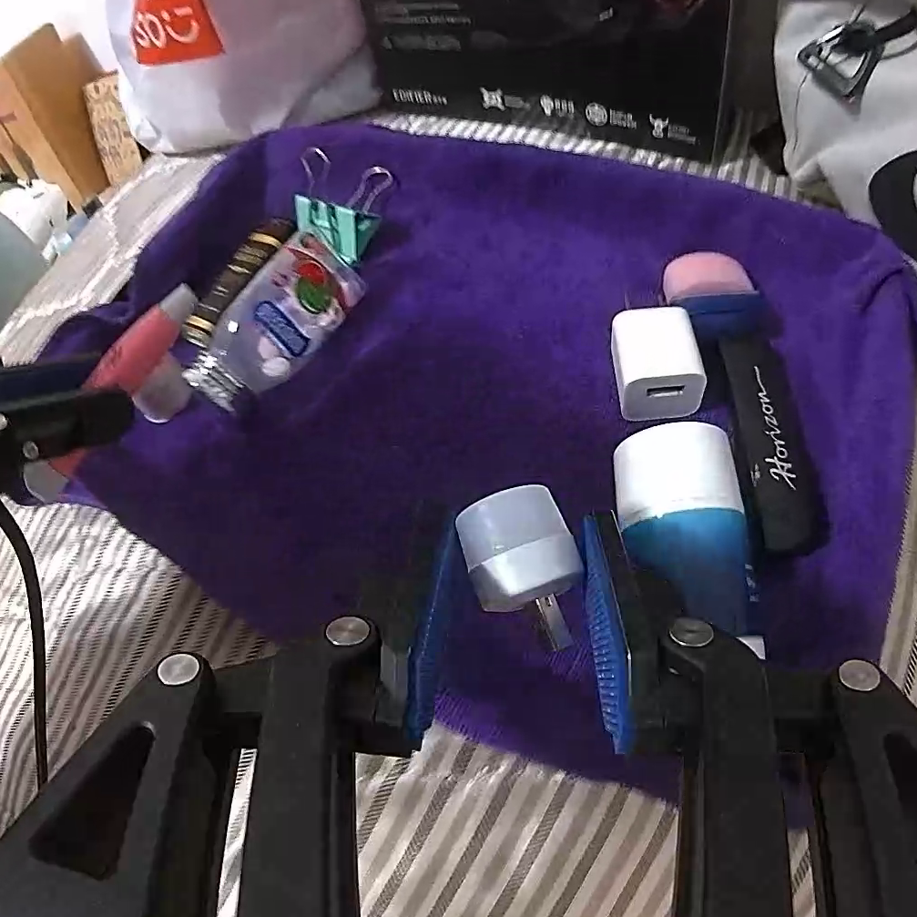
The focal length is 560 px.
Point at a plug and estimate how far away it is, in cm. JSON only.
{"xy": [519, 558], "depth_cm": 10.5}
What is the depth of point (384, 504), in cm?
18.4
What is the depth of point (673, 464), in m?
0.14
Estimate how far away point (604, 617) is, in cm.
8.6
